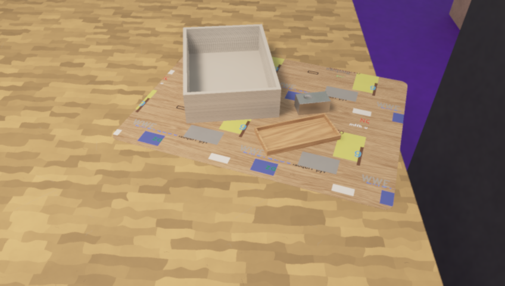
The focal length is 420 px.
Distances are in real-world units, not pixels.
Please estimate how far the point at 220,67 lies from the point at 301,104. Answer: 240 millimetres
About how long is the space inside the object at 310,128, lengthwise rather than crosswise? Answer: 141 millimetres
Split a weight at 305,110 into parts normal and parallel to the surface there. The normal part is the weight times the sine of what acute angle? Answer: 0°
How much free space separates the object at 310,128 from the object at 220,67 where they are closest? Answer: 27 millimetres
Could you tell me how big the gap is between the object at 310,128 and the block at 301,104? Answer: 14 millimetres
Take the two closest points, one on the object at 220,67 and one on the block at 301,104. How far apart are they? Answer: 38 millimetres
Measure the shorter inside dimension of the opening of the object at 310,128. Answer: 64 millimetres
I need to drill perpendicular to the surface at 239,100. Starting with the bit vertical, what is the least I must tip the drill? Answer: 90°
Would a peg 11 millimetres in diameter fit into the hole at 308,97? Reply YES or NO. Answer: YES
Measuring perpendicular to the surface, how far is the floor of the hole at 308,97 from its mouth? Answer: 5 millimetres
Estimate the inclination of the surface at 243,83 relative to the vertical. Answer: 90°
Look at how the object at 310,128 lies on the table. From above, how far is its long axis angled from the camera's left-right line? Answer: 18°
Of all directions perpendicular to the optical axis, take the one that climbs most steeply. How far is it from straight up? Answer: 42°
